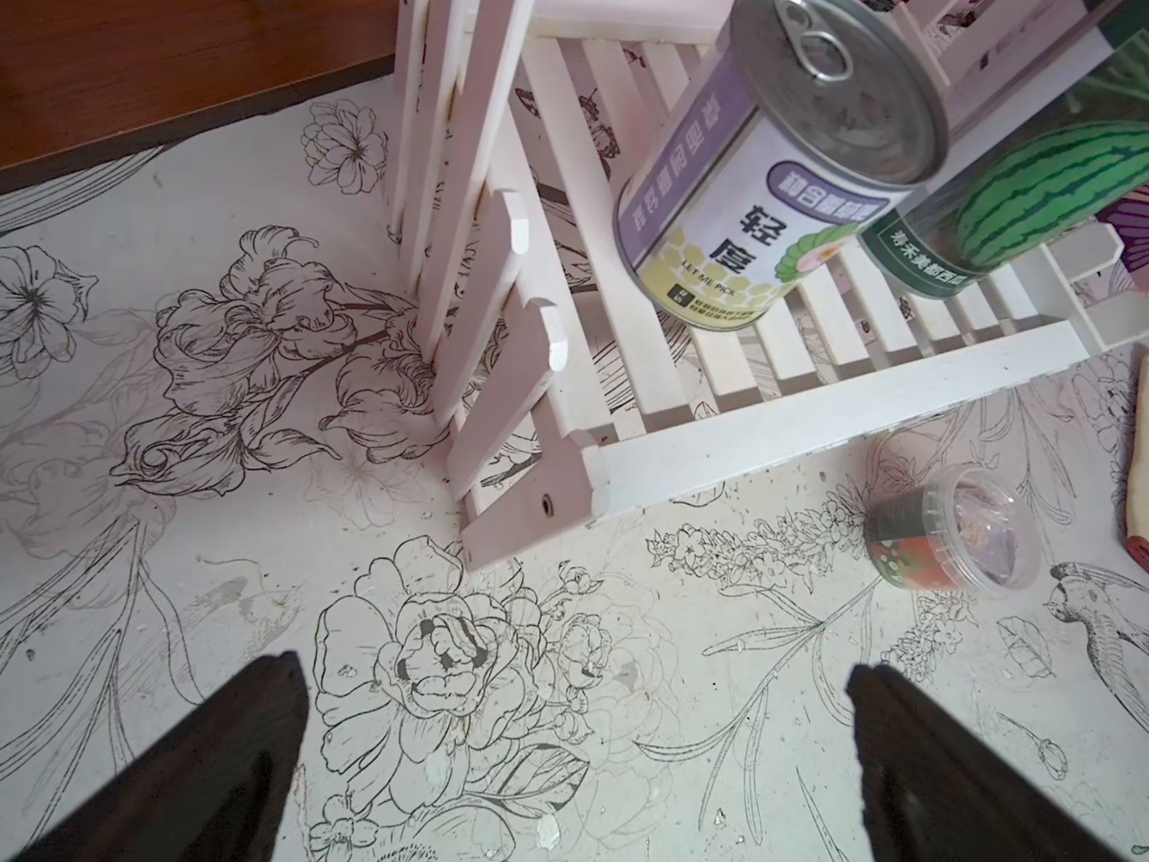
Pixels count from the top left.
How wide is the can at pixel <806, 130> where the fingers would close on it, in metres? 0.065 m
